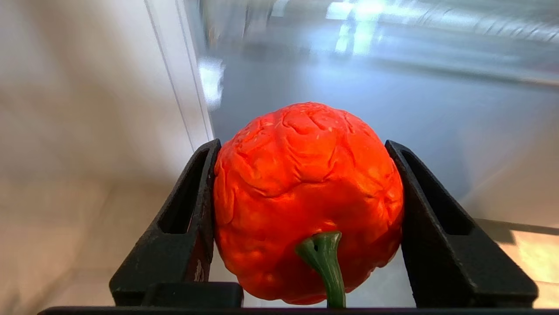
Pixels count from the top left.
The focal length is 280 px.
Relative to the camera, the surface at [148, 96] sits at a depth of 0.63 metres.
Relative to the camera, the surface at [63, 46] sits at a depth of 0.54 metres.
Relative to the camera, the surface at [32, 213] sits at a depth of 1.02 metres.
Relative to the camera, the surface at [52, 242] sits at a depth of 0.96 metres.
